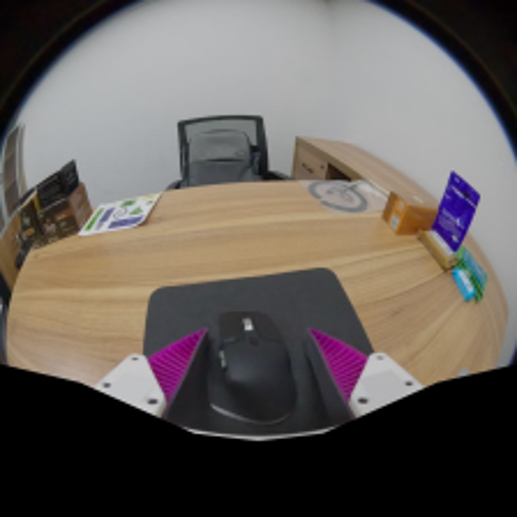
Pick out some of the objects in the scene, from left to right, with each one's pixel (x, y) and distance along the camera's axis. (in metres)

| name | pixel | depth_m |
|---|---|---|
| white printed paper | [128, 213] | 0.377 |
| black office chair | [215, 148] | 0.746 |
| black computer mouse | [252, 379] | 0.133 |
| black mouse pad | [301, 301] | 0.239 |
| wooden cabinet | [315, 158] | 0.957 |
| brown cardboard box | [405, 218] | 0.341 |

